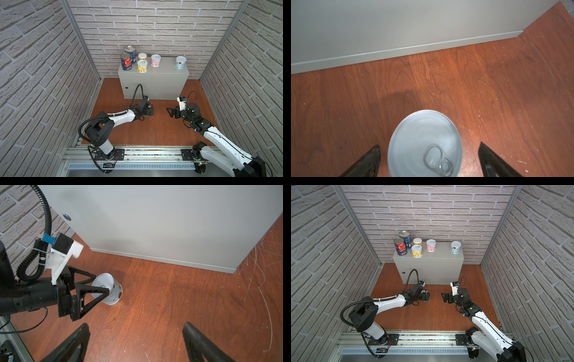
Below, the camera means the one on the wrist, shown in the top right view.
Looking at this frame, how far are the fingertips from the pale blue can at (425, 144) (m)?
0.009 metres
